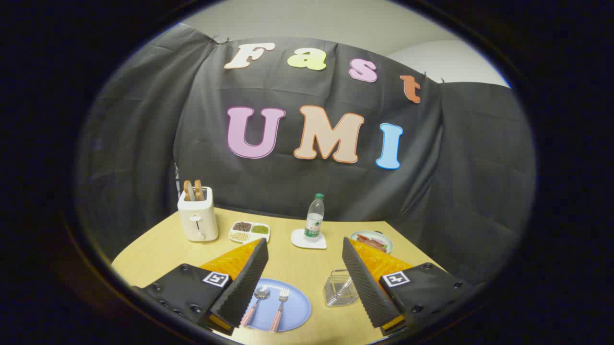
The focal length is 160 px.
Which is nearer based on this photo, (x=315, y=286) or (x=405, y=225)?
(x=315, y=286)

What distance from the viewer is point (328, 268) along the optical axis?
42.8cm

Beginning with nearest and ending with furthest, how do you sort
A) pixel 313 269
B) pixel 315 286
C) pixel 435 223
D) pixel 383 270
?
pixel 383 270, pixel 315 286, pixel 313 269, pixel 435 223

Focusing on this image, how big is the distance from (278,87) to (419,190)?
1.09 m

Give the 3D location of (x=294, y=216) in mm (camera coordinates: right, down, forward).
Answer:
(-84, 233, 836)

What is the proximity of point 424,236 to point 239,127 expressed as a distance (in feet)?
4.51

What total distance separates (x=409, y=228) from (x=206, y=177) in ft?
4.37

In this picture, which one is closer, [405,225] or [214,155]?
[214,155]

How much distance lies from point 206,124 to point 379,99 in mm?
985

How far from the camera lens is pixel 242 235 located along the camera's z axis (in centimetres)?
50.6

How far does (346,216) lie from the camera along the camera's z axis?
33.38 inches

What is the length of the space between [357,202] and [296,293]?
2.122 ft

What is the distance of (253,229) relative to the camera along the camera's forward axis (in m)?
0.56

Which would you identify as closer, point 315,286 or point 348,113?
point 315,286

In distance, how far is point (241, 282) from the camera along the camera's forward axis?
66 millimetres

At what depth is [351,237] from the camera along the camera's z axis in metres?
0.59

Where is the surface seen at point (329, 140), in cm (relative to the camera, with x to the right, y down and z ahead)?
(9.6, -22.3, 76.8)

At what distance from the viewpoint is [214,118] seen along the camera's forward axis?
667 mm

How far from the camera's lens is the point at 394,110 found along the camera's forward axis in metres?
0.76

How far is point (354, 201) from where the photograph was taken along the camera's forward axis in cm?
84.1

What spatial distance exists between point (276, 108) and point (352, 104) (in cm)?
40.1

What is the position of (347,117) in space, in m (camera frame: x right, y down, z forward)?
(0.192, -0.369, 0.748)

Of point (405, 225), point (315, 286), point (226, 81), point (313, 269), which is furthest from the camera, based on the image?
point (405, 225)
